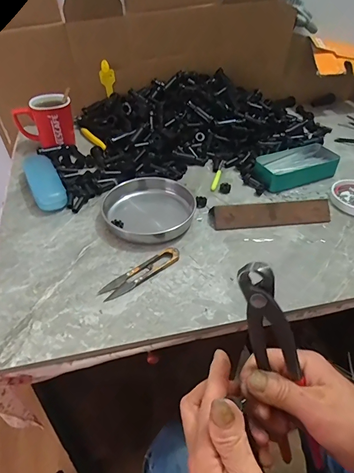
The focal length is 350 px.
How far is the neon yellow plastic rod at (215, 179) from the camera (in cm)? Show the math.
Edge pixels: (220, 169), (212, 191)
Actual span ≈ 4.1 cm
Span in pixels = sqrt((220 - 212)^2 + (191 - 169)^2) = 23 px
Depth = focal length * actual span / span in pixels = 350 * 4.1 / 23 = 62.4 cm
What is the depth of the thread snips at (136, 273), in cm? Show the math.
Edge pixels: (98, 295), (175, 248)
Actual span ≈ 11.6 cm
Span in pixels = sqrt((175 - 98)^2 + (295 - 248)^2) = 90 px
Depth = focal length * actual span / span in pixels = 350 * 11.6 / 90 = 45.1 cm
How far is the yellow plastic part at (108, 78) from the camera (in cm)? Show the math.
Edge pixels: (102, 60), (109, 96)
Actual span ≈ 8.1 cm
Span in pixels = sqrt((109 - 102)^2 + (96 - 60)^2) = 37 px
Depth = focal length * actual span / span in pixels = 350 * 8.1 / 37 = 76.6 cm
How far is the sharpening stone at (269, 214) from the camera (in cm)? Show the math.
Edge pixels: (209, 219), (329, 211)
Actual span ≈ 18.3 cm
Span in pixels = sqrt((329 - 209)^2 + (219 - 211)^2) = 120 px
Depth = focal length * actual span / span in pixels = 350 * 18.3 / 120 = 53.4 cm
